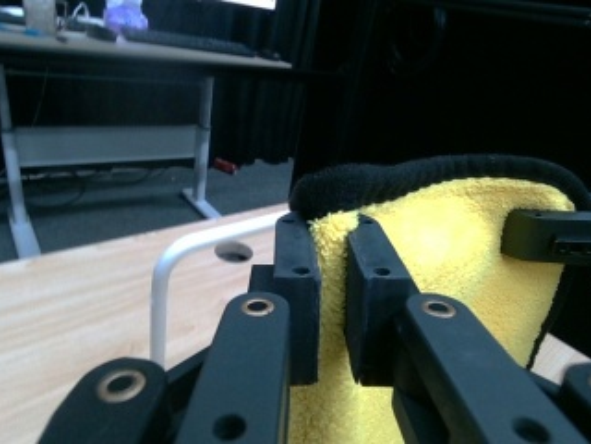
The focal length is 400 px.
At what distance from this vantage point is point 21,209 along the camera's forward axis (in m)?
1.456

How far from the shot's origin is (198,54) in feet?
4.011

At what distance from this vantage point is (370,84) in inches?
58.64

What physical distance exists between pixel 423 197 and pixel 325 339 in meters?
0.082

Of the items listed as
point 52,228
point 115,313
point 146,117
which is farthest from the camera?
point 146,117

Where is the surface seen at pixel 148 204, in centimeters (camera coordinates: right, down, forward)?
(-68.3, -8.2, 184.4)

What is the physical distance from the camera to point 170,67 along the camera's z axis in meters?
1.068

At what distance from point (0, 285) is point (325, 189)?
1.369 ft

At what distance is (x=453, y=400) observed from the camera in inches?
2.10

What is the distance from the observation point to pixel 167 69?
3.489 ft

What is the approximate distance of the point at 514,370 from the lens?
5.6 centimetres

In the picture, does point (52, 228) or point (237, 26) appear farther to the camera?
point (237, 26)

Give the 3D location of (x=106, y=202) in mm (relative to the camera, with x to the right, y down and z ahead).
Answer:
(-859, -88, 1790)

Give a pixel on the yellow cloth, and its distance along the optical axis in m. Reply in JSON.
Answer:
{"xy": [447, 250], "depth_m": 0.166}

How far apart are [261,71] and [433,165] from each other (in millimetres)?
1179

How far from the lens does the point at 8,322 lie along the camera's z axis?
1.156ft

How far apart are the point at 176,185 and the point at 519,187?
2037 mm

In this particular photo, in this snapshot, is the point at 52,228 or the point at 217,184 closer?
the point at 52,228
